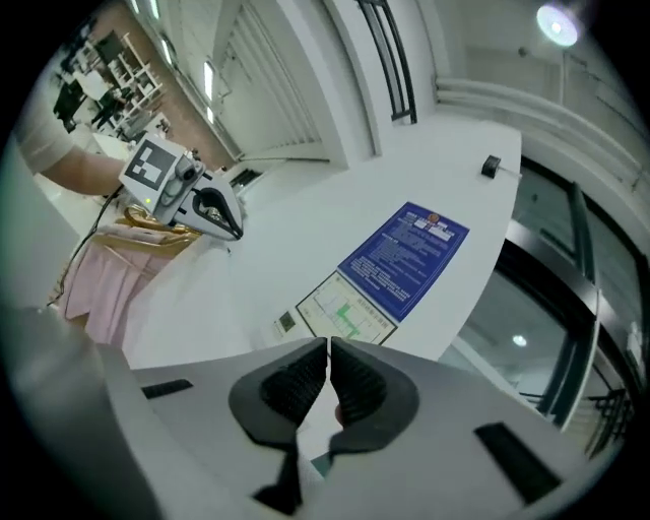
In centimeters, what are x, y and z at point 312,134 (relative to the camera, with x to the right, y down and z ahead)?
(-18.6, -142.1, 143.9)

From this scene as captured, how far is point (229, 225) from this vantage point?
219 mm

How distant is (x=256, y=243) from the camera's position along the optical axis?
36.25 inches

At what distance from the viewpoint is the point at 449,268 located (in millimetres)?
427

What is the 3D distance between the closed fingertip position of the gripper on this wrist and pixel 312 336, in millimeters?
410

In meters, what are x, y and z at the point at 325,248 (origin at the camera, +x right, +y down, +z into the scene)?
(-0.014, -0.055, 0.669)

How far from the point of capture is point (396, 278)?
18.72 inches

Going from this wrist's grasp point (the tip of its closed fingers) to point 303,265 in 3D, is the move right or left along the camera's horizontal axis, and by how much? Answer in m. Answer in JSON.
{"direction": "left", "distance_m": 0.104}

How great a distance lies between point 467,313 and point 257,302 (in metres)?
0.78

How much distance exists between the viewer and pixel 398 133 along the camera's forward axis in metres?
1.26

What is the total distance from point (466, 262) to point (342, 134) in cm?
105.6

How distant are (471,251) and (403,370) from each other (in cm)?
60.1

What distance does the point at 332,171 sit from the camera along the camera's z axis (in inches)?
44.98

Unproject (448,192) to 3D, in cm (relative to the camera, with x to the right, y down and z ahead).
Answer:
(57.9, -33.2, 59.8)

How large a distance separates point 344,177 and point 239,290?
985mm

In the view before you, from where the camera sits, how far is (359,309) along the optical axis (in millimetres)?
468

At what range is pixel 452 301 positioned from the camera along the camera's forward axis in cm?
37.7

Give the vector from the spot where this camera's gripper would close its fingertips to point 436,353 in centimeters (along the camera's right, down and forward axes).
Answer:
(29.5, 19.7, 21.9)

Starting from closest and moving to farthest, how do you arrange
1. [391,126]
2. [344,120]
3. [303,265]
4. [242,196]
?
[303,265] → [344,120] → [391,126] → [242,196]

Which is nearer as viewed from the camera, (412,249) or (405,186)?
(412,249)

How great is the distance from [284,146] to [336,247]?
2356 mm

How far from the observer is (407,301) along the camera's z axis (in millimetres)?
425

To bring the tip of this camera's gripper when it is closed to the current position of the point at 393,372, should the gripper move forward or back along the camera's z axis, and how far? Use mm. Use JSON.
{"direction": "back", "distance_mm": 49}

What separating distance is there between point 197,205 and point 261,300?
52.9 centimetres

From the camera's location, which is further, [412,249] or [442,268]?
[412,249]

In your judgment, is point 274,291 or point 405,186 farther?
point 405,186

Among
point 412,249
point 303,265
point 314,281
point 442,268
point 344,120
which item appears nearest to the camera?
point 442,268
